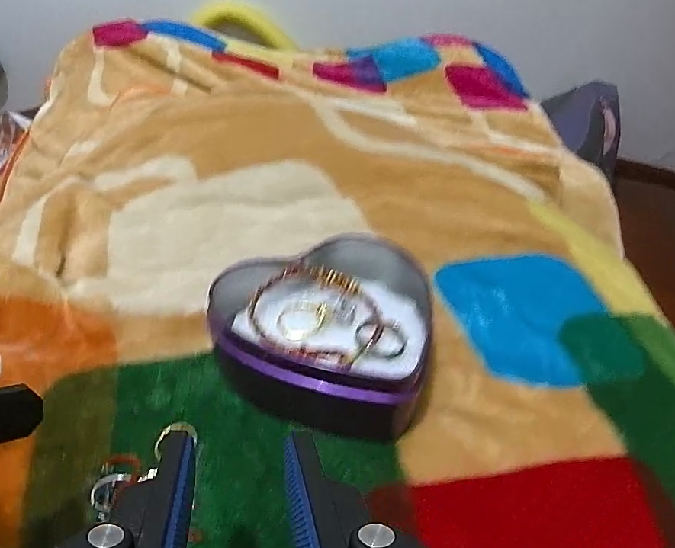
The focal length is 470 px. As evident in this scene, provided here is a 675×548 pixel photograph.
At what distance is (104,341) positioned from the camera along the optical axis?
0.218 m

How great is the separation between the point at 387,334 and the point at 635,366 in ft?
0.486

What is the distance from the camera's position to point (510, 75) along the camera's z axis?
0.668 m

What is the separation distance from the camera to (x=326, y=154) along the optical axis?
353mm

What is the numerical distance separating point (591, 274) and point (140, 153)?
0.352m

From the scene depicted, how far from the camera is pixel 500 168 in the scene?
1.457 ft

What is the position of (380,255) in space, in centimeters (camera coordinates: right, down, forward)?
(2.1, -0.9, 23.3)

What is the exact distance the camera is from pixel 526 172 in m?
0.464

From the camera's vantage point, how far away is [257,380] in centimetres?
18.0

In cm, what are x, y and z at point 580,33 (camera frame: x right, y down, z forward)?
(82.6, -78.0, 123.6)

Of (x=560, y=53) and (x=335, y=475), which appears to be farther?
(x=560, y=53)

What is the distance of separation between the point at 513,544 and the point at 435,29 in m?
1.458

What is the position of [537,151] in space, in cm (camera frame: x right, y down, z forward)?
(24.6, -15.0, 52.3)

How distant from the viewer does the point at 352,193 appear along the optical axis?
1.081 ft

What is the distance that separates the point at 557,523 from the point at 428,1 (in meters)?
1.438

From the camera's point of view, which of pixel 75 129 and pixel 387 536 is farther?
pixel 75 129

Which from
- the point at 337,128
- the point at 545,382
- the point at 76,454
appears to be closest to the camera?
the point at 76,454

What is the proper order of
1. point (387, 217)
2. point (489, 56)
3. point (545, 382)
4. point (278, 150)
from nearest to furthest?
point (545, 382), point (387, 217), point (278, 150), point (489, 56)

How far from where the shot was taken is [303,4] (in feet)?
4.156

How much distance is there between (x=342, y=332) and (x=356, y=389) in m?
0.039

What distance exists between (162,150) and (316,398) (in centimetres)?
27.4

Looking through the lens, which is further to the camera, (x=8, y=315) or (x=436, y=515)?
(x=8, y=315)

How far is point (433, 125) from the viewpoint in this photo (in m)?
0.599
